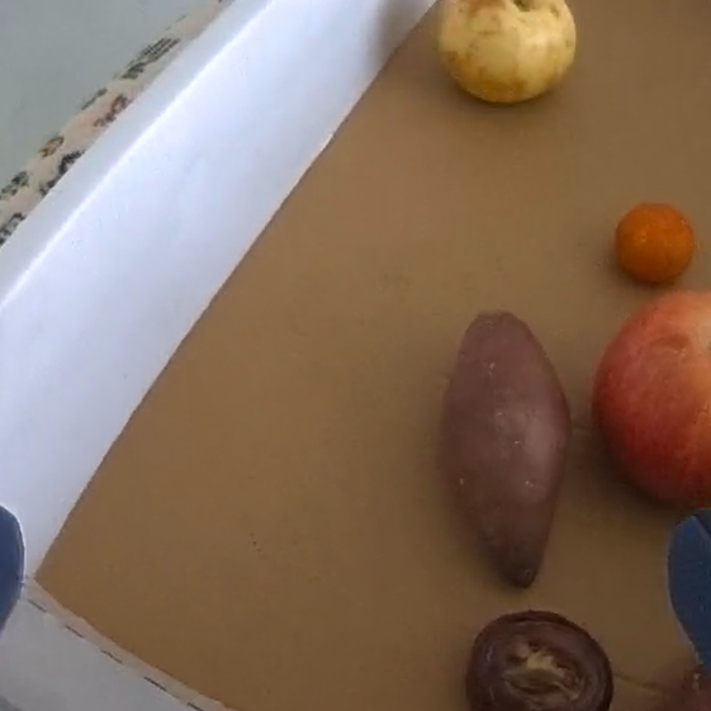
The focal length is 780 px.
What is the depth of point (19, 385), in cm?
20.1
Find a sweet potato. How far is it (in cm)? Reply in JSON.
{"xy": [502, 406], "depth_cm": 22.4}
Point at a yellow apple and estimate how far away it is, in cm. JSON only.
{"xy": [502, 28], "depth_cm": 32.6}
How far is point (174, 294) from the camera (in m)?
0.268
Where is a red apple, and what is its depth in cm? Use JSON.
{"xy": [692, 399], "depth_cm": 20.1}
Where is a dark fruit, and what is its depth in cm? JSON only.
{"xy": [538, 679], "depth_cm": 18.5}
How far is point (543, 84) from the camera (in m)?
0.341
